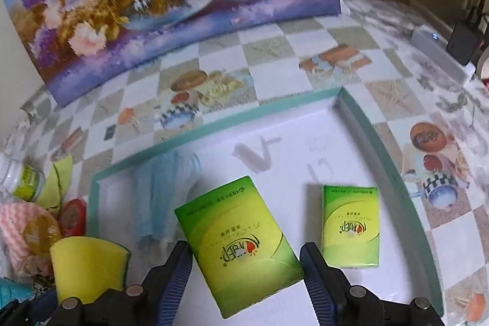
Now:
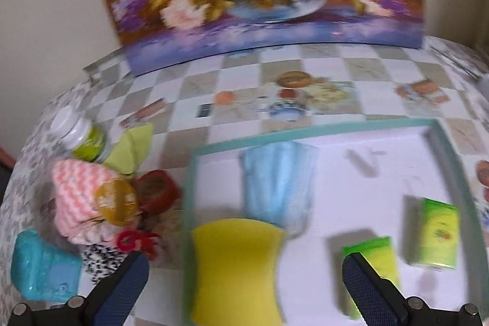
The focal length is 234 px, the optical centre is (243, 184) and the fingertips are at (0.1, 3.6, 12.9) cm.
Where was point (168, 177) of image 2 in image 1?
[82, 204]
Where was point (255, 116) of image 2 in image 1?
[150, 129]
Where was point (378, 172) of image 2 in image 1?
[271, 164]
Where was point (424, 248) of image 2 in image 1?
[330, 248]
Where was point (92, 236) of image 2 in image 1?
[31, 268]
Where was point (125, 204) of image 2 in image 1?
[47, 236]
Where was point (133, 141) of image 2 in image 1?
[58, 174]
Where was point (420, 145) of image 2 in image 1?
[329, 120]
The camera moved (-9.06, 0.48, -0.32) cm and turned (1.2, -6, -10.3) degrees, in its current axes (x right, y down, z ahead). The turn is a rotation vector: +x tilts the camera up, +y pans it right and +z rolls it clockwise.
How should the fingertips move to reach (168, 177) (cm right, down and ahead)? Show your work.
Same point in image 1: (82, 204)
Lens distortion: too large to triangulate
Depth ≈ 26.0 cm
Right of the camera ≈ -8.6 cm
Down from the camera ≈ -0.8 cm
Offset = (right, down, depth) - fingertips = (-8.6, -0.8, 26.0) - (0.1, 3.6, 12.9) = (-8.7, -4.4, 13.1) cm
Between the fingers? no
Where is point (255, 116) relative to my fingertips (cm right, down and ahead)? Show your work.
Same point in image 1: (150, 129)
Lens distortion: too large to triangulate
Depth ≈ 28.8 cm
Right of the camera = (x - centre x) × depth / focal length = (255 - 243) × 28.8 / 234 = 1.5 cm
Down from the camera = (y - centre y) × depth / focal length = (116 - 184) × 28.8 / 234 = -8.4 cm
Offset = (right, down, depth) - fingertips = (1.5, -8.4, 28.8) - (0.1, 3.6, 12.9) = (1.4, -12.0, 15.9) cm
Between the fingers? no
